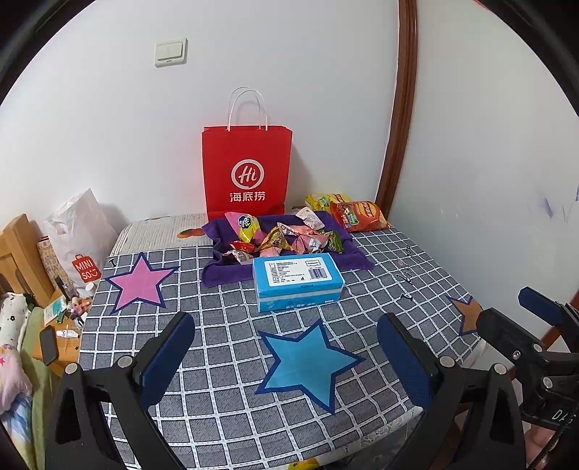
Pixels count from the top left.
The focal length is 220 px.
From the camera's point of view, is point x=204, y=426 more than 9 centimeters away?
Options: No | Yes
Yes
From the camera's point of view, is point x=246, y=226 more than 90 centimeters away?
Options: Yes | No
No
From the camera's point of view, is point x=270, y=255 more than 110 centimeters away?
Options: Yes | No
No
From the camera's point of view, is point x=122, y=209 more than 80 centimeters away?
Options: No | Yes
No
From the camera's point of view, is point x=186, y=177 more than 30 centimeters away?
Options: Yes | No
Yes
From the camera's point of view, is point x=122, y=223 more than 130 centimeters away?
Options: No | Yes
No
